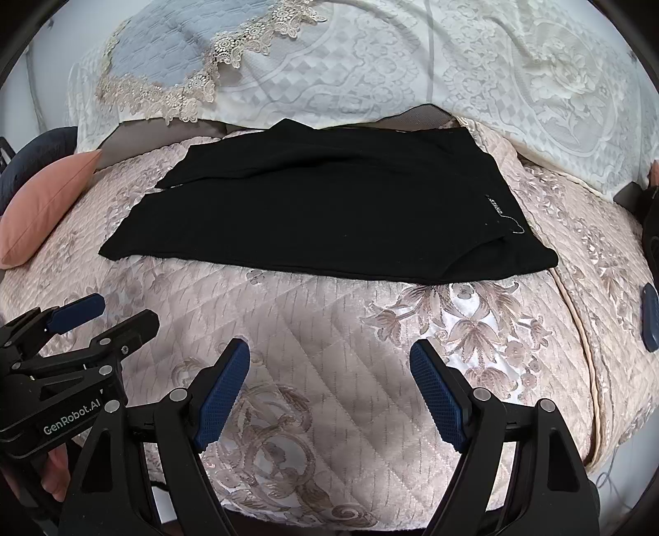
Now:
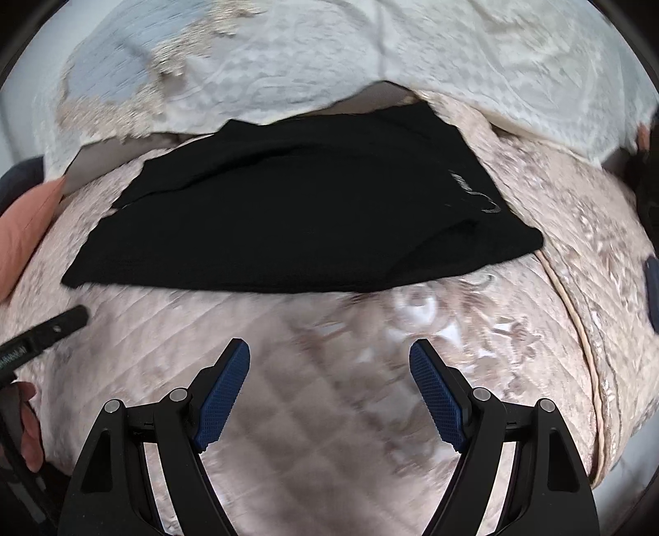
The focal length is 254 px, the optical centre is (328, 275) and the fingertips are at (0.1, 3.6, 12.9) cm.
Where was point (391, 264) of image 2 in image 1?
[445, 267]
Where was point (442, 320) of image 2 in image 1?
[483, 311]
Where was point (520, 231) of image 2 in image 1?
[539, 250]
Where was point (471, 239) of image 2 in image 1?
[503, 252]
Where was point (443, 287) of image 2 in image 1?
[482, 287]
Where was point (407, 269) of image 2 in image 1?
[457, 271]
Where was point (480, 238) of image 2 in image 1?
[509, 252]
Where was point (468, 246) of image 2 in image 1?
[501, 257]
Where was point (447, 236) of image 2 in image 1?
[485, 248]
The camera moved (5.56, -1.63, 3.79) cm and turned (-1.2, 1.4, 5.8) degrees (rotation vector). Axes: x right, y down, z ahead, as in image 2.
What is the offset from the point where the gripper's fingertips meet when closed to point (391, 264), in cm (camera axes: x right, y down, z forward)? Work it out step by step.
In image 1: (445, 267)
Lens distortion: too large to triangulate
Depth by eye ≈ 17.3 cm
Right of the camera = (x - centre x) · depth / focal length = (391 - 328) · 17.3 / 254 = 4.3 cm
Down from the camera = (y - centre y) · depth / focal length = (264 - 275) · 17.3 / 254 = -0.7 cm
From the fingertips = (right, down, depth) - fingertips = (4.3, -0.7, 17.3) - (0.1, 3.6, 12.9) = (4.2, -4.3, 4.4) cm
Would closing now pinch that exact spot? no
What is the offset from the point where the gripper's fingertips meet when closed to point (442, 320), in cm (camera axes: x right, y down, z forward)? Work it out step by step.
In image 1: (483, 311)
Lens distortion: too large to triangulate
Depth by eye ≈ 15.5 cm
Right of the camera ≈ 7.6 cm
Down from the camera ≈ 2.9 cm
From the fingertips = (right, down, depth) - fingertips = (7.6, 2.9, 15.5) - (0.1, 3.6, 12.9) = (7.5, -0.7, 2.6) cm
Would closing now pinch that exact spot? no
